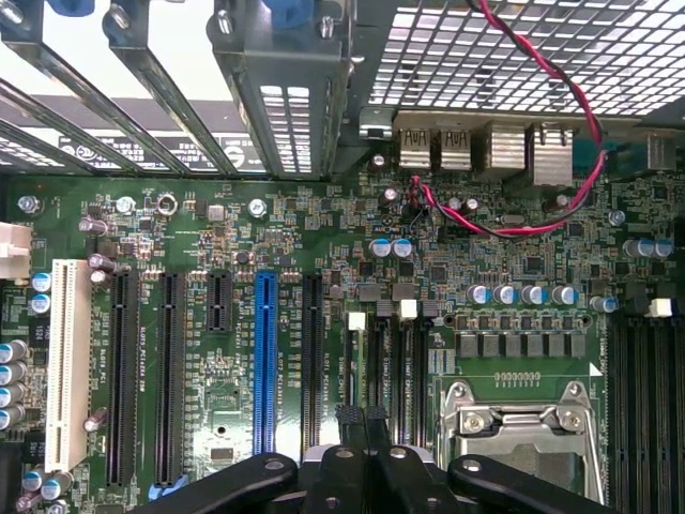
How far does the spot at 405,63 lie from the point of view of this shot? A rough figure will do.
129 millimeters
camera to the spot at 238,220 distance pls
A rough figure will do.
193 millimeters
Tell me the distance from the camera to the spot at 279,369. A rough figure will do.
191 millimeters
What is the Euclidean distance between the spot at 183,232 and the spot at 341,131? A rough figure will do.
84 millimeters
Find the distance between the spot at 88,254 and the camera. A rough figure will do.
186 millimeters
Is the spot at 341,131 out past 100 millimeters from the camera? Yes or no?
Yes
